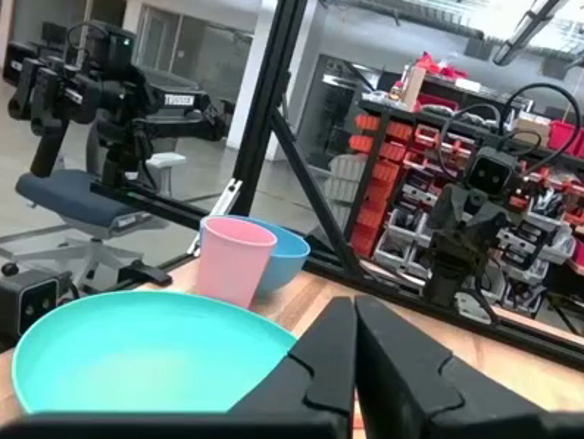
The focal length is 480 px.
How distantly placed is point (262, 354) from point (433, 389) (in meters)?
0.403

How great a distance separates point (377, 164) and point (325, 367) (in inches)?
96.18

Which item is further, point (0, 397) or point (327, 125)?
point (327, 125)

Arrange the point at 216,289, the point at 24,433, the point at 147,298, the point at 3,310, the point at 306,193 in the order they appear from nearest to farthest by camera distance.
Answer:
the point at 24,433 < the point at 3,310 < the point at 147,298 < the point at 216,289 < the point at 306,193

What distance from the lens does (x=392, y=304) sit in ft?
2.380

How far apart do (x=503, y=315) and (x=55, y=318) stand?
2.190 ft

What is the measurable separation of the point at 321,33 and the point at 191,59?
51.96 inches

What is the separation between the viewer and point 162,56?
489.4 cm

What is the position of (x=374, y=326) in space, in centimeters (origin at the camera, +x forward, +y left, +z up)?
(8.5, -1.5, -1.9)

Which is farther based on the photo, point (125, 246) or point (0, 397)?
point (125, 246)

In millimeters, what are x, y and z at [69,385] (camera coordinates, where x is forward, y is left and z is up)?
(358, 167, -125)

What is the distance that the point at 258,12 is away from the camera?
4.668 meters

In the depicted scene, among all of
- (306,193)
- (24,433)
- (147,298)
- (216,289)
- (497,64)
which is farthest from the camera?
(497,64)

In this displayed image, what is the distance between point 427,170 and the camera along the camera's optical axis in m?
2.293

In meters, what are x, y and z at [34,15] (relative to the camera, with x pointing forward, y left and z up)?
(5.029, 2.668, 2.112)

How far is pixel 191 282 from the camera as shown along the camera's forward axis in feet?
1.983

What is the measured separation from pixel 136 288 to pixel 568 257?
193.4 cm

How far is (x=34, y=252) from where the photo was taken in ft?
7.454

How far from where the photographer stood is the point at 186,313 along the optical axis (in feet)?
1.521

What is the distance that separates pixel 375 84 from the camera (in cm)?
451.8

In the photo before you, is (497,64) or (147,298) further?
(497,64)

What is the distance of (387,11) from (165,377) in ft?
15.045

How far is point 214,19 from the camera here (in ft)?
15.457
